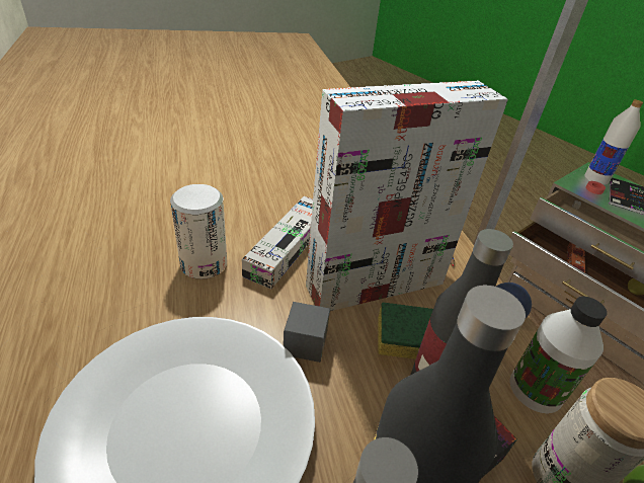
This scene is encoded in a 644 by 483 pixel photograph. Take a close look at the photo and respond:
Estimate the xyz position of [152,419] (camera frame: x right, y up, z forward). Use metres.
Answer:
(-0.176, -0.185, 0.477)

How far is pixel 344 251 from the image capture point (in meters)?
0.549

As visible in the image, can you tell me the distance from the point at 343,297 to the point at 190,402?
22.7cm

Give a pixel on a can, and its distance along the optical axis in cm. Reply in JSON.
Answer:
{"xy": [199, 230], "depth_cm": 58.1}

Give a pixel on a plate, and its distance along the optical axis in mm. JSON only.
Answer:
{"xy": [177, 433], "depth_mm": 468}

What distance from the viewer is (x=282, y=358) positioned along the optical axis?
0.529m

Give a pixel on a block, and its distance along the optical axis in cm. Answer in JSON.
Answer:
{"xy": [306, 331], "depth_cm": 52.6}

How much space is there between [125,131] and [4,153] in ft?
0.708

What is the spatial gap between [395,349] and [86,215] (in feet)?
1.735

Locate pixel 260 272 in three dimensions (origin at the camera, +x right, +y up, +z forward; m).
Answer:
(-0.085, -0.043, 0.627)

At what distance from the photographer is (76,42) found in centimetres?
134.1

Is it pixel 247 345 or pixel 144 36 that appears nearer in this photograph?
pixel 247 345

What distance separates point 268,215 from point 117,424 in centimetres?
39.6

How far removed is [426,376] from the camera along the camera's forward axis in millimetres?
278

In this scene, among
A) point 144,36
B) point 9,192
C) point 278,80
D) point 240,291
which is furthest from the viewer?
point 144,36

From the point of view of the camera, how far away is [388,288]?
629 mm

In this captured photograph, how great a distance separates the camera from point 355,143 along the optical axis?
452 millimetres

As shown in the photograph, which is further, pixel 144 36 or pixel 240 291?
pixel 144 36

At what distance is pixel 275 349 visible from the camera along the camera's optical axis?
1.762ft

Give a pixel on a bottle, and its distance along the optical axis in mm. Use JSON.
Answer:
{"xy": [559, 355], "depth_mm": 466}

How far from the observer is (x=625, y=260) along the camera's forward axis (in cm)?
143.6
